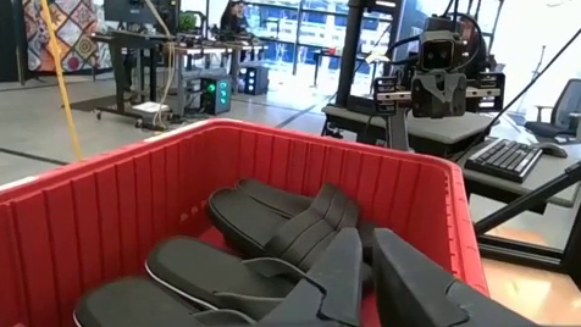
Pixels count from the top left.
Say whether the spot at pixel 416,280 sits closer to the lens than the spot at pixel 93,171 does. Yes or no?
Yes.
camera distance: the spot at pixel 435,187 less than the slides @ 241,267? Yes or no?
No.
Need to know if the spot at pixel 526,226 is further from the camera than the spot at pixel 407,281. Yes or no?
Yes.
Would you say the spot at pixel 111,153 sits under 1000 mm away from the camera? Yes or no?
Yes.
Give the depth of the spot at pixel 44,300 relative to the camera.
426 mm.
